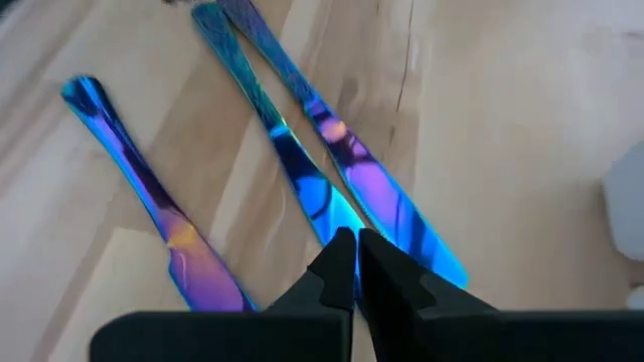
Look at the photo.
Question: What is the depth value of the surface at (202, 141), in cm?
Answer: ~16.7 centimetres.

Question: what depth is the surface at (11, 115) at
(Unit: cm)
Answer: ~17.7 centimetres.

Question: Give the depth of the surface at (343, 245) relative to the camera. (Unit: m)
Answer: ~0.090 metres.

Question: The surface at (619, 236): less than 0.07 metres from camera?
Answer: No.

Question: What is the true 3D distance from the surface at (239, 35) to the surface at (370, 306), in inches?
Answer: ~7.1 inches.

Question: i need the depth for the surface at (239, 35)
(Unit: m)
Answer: ~0.202 metres.

